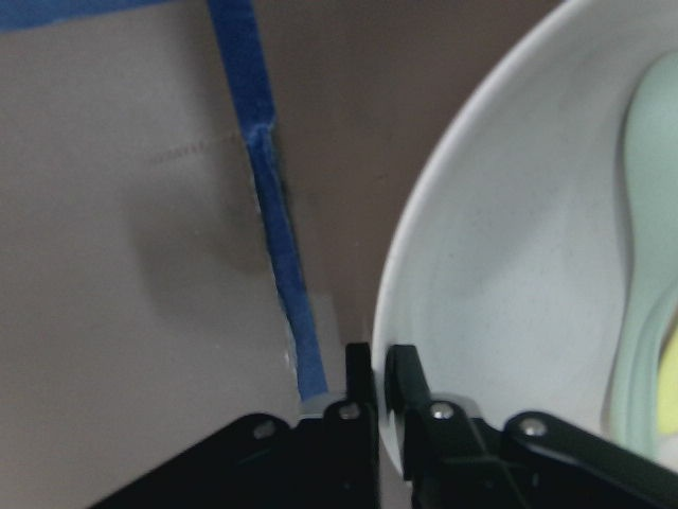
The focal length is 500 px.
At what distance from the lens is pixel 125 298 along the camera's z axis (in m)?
0.14

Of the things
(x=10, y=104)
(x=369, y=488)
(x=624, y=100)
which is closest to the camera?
(x=369, y=488)

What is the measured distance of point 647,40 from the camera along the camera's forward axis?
0.423 feet

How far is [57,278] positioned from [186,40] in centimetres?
7.4

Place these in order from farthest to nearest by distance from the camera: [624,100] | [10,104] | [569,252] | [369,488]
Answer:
[569,252] > [624,100] > [10,104] > [369,488]

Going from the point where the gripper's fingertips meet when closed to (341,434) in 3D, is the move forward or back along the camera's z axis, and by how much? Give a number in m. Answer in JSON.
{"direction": "back", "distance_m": 0.056}

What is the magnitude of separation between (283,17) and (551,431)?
111 mm

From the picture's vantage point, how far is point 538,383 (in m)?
0.18

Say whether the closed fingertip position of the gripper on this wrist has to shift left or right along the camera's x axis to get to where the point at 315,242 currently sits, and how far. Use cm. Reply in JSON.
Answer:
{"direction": "left", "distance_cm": 2.1}

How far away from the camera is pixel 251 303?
15.3 cm

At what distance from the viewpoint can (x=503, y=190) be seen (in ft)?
0.47

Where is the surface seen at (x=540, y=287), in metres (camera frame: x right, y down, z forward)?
(0.063, 0.011, 0.163)

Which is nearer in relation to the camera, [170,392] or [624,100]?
[624,100]

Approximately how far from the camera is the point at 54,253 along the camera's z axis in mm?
134

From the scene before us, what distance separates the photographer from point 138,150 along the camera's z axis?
126 mm

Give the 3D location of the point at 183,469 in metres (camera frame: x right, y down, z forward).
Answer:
(-0.031, 0.041, 0.093)

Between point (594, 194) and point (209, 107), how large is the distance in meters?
0.11

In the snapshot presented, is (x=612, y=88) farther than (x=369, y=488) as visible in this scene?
Yes

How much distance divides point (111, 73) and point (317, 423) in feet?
0.31

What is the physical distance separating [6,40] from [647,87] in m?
0.16

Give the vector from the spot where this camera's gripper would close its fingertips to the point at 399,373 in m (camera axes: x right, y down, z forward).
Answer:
(0.003, -0.006, -0.025)

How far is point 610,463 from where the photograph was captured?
0.09 metres

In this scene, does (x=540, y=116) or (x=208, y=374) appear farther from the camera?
(x=208, y=374)

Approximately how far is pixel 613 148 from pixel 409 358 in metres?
0.09

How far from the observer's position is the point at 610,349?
7.26 inches

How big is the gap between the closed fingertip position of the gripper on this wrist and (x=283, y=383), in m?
0.04

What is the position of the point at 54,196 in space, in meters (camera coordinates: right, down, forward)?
(-0.076, -0.014, 0.128)
